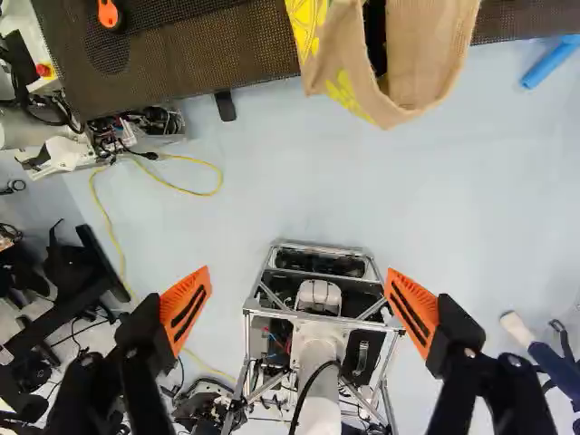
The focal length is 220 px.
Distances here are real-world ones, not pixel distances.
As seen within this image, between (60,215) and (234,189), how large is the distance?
3.743 feet

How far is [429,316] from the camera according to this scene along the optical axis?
0.12m

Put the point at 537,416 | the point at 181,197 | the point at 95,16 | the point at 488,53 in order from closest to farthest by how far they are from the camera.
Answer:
the point at 537,416 < the point at 95,16 < the point at 488,53 < the point at 181,197

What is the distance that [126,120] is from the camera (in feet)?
2.18

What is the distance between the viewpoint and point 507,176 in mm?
985

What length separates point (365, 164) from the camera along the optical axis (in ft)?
3.39

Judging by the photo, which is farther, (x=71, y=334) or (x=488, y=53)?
(x=71, y=334)

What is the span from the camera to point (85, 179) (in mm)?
1197

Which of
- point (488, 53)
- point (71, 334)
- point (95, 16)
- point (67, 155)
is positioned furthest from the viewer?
point (71, 334)

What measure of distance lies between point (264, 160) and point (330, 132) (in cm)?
34.3

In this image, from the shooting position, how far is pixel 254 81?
394 millimetres

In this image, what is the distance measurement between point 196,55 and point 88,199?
136.0 cm

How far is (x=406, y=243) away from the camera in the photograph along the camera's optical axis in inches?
45.78

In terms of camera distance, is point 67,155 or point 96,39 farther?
point 67,155

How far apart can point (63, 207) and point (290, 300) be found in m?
1.51

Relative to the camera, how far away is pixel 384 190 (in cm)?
107.0

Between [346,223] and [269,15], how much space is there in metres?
0.92

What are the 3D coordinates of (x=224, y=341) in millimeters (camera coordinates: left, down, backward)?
(552, 835, -1591)

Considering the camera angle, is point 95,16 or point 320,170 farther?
point 320,170

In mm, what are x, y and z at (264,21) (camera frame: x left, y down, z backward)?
(59, -345, -356)

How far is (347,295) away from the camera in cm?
83.6

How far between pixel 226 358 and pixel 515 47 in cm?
237.1

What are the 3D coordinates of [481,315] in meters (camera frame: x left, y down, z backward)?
(-1.098, 0.533, -1.295)
